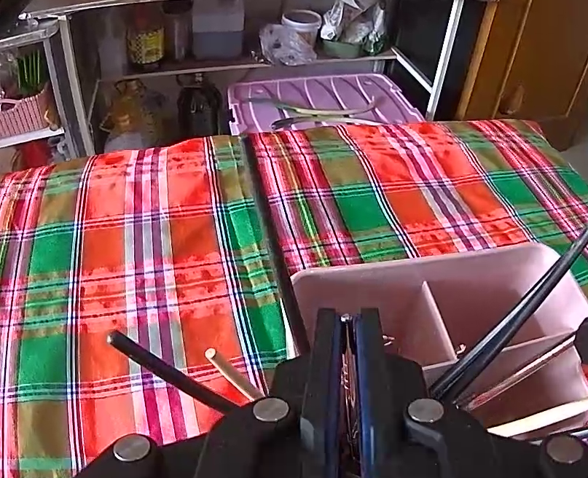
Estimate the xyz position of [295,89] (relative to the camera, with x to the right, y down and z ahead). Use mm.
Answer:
(-2, -452, 1316)

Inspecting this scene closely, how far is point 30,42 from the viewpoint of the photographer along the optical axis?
0.806 metres

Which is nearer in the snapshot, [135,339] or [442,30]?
[135,339]

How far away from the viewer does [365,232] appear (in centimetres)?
40.6

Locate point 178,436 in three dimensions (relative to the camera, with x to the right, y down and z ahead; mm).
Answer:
(-79, 130, 270)

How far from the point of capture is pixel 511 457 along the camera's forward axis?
66 millimetres

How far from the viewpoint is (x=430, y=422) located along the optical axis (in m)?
0.074

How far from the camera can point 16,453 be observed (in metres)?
0.243

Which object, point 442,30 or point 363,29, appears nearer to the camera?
point 442,30

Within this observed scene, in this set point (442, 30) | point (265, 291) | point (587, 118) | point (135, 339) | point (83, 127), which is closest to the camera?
point (135, 339)

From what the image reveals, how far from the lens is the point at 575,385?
0.194 m

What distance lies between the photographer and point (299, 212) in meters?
0.416

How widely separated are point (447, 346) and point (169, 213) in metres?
0.291

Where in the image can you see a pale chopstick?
(561, 414)

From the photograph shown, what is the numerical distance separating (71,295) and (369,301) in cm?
25.7

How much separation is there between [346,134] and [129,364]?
0.354 m

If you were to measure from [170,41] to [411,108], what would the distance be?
76.3cm

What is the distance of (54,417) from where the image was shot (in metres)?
0.267

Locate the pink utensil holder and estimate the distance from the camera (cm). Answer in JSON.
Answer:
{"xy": [473, 294], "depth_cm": 22.8}
